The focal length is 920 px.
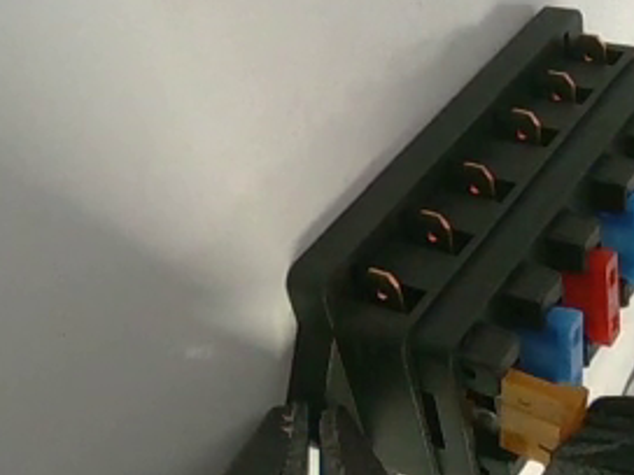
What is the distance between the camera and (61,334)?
0.111 meters

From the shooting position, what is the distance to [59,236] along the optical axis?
10.8cm

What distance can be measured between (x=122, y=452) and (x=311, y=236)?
4.7 centimetres

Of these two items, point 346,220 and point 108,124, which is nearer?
point 108,124

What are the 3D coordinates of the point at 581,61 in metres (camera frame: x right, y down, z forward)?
(0.053, -0.035, 0.186)

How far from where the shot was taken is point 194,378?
133mm

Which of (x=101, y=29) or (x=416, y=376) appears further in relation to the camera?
(x=416, y=376)

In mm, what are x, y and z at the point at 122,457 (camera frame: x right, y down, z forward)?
(-27, 31, 124)

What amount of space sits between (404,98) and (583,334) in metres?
0.052

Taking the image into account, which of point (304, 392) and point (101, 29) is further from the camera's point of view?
point (304, 392)

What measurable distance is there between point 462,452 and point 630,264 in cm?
5.2

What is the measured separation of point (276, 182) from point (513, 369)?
1.83 inches

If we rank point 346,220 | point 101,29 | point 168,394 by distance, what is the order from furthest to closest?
point 346,220
point 168,394
point 101,29

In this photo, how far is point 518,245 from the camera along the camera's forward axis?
0.148 meters

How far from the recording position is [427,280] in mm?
142

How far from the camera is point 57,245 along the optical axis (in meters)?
0.108

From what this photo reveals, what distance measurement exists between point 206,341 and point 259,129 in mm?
32

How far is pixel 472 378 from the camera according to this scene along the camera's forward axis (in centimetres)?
13.6

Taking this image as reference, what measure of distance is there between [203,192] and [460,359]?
45 mm

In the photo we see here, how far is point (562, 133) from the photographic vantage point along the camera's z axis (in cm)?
16.8

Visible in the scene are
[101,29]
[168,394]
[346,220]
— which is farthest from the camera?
[346,220]

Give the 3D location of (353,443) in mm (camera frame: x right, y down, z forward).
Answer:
(5, 29, 127)

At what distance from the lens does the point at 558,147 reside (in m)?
0.166
